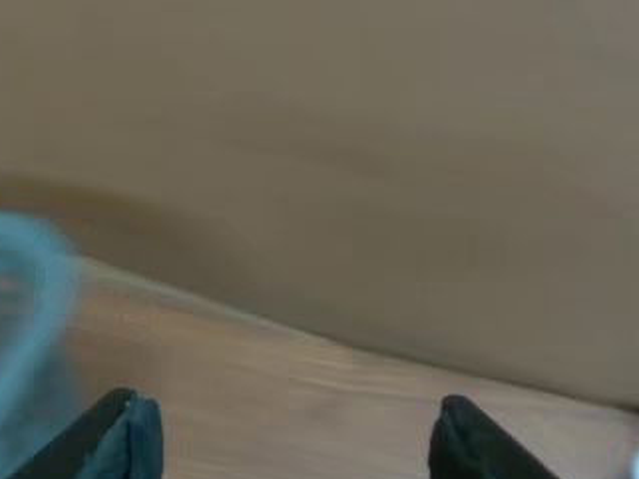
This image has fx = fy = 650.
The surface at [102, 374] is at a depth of 0.63m.
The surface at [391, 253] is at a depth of 0.55m.
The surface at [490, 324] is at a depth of 0.59m.
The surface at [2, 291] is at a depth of 0.43m.
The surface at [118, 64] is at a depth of 0.48m.
